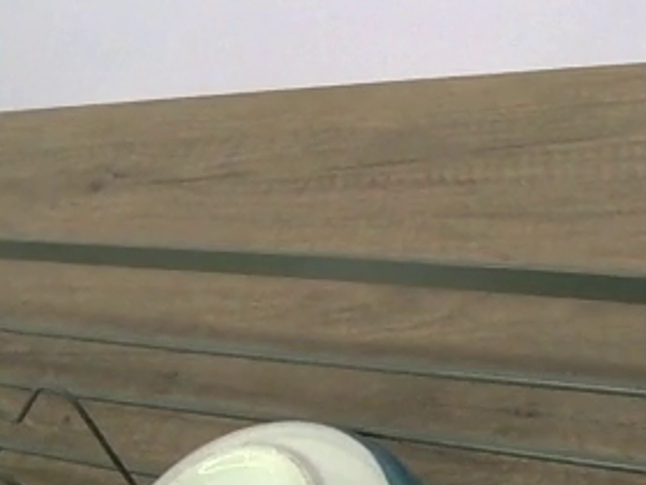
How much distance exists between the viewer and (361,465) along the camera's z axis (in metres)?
0.253

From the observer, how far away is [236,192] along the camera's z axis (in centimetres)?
52.0

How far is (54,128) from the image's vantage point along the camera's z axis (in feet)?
2.130

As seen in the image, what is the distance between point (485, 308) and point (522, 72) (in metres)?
0.190

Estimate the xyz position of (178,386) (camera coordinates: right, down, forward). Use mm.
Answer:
(-65, 66, 411)

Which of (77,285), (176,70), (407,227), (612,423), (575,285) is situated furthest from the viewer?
(176,70)

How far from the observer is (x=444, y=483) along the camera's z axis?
1.071 ft

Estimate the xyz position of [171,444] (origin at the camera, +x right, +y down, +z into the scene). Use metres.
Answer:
(-0.065, 0.087, 0.386)

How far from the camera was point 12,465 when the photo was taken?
40.7 centimetres

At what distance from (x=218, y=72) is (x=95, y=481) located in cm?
30.7

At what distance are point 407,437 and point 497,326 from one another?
0.233 ft

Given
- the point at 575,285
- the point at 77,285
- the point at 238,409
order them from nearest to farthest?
1. the point at 575,285
2. the point at 238,409
3. the point at 77,285

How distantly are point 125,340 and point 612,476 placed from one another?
0.242 metres

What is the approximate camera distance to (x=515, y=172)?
0.456 m

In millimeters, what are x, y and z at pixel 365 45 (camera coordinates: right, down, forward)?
(26, -115, 554)

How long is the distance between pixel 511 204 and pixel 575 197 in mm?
31

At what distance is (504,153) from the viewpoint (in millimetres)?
471

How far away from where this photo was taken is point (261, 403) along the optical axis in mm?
387

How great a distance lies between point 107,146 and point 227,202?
5.19 inches

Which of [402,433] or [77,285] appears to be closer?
[402,433]

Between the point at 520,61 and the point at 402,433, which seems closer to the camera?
the point at 402,433

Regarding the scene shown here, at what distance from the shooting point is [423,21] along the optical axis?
53.0 centimetres

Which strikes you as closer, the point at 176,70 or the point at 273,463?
the point at 273,463
